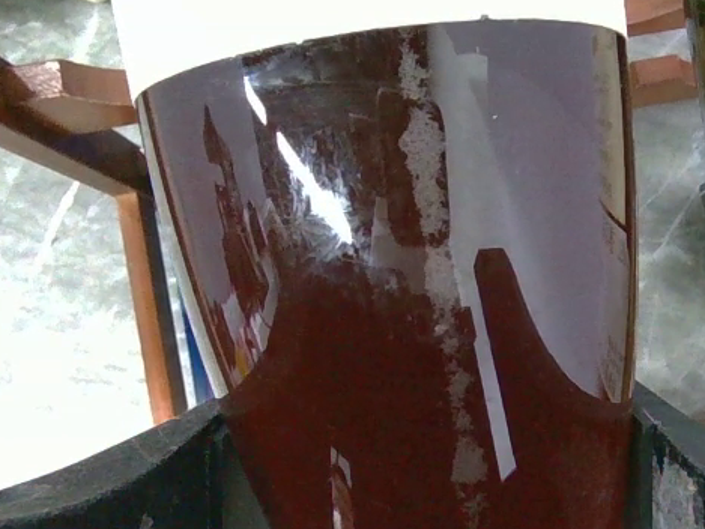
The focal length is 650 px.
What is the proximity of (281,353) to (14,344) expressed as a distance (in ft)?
1.275

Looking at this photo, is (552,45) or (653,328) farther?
(653,328)

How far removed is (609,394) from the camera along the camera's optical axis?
0.091m

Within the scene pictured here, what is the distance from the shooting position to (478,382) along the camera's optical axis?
0.081 m

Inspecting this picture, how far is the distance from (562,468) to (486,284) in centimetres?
3.0

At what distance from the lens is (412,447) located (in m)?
0.083

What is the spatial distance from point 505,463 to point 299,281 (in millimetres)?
36

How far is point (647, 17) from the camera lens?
266 mm

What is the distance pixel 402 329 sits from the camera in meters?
0.080

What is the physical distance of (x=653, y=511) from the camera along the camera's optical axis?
0.296 ft

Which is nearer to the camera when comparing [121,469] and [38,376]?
[121,469]

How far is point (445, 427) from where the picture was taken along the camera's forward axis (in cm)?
8.2

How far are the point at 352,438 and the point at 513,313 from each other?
2.6 cm

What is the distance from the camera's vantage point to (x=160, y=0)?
0.287 ft

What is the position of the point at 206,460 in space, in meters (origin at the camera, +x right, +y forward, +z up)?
(-0.021, 0.100, -0.029)

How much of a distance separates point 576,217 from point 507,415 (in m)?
0.027

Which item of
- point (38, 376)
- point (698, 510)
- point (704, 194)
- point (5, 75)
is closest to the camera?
point (698, 510)

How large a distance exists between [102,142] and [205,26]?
285 millimetres

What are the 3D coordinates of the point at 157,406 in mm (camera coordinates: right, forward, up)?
(-102, 367, -76)

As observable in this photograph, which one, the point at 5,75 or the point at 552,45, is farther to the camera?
the point at 5,75

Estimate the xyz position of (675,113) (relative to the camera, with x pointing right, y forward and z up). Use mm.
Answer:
(206, 392, 97)

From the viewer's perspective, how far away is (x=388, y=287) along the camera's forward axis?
0.079 meters

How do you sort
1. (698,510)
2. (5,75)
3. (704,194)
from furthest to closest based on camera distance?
(704,194)
(5,75)
(698,510)
